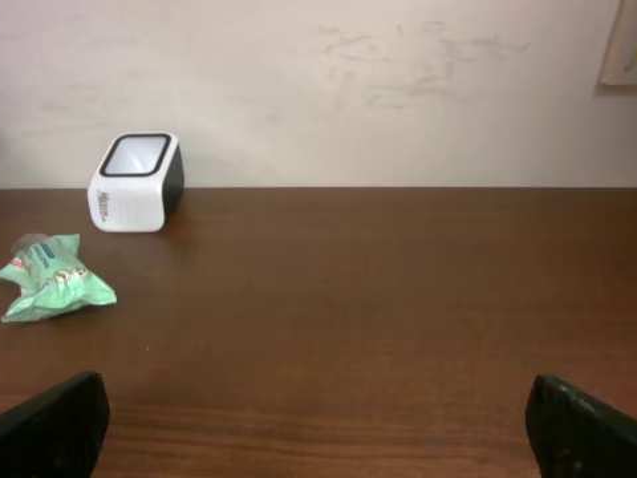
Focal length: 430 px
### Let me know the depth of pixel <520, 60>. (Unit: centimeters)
55.3 cm.

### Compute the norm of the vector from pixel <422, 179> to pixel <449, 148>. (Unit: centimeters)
5.8 cm or so.

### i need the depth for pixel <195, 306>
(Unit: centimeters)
Roughly 39.7 cm from the viewpoint.

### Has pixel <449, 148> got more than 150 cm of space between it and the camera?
No.

